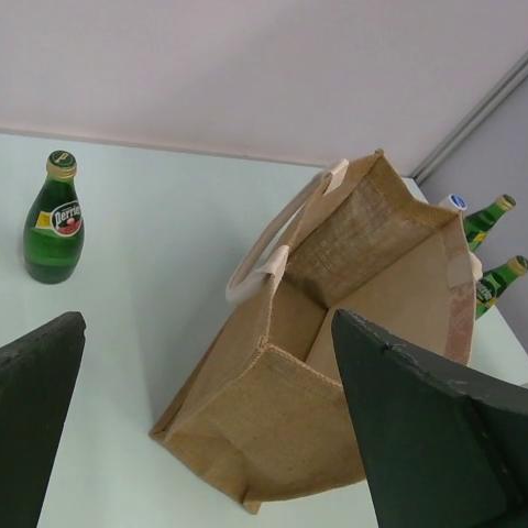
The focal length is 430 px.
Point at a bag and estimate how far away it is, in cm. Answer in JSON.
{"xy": [257, 422], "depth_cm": 35.7}
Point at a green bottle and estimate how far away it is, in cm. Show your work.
Position in the image: (52, 239)
Edges: (26, 217), (81, 217)
Span in the image = 81 - 26 = 55 px
Actual span ≈ 5.7 cm
Distance from the camera = focal length * actual span / span in the image = 430 * 5.7 / 55 = 44.6 cm
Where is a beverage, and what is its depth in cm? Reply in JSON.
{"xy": [480, 222], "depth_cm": 75.2}
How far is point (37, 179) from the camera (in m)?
0.61
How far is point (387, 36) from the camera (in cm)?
69.2
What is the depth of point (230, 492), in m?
0.46
